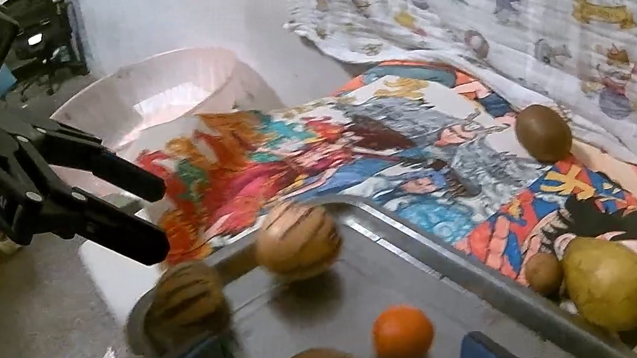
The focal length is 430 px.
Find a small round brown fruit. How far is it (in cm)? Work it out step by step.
Pixel: (299, 244)
Edges: (256, 236), (340, 249)
Span in pixels = sqrt((340 - 256)^2 + (249 - 236)^2) = 85 px
True span: about 5.4 cm
Distance = focal length * true span / span in pixels = 430 * 5.4 / 85 = 27.3 cm
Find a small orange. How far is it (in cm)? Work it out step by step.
Pixel: (404, 331)
Edges: (373, 334), (433, 334)
Span in pixels = 433 - 373 = 60 px
True span: about 3.3 cm
Distance = focal length * true span / span in pixels = 430 * 3.3 / 60 = 23.6 cm
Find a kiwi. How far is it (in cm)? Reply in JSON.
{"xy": [541, 130], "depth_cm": 37.5}
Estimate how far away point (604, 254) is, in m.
0.227
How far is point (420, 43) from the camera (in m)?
0.547
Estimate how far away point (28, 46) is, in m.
2.511
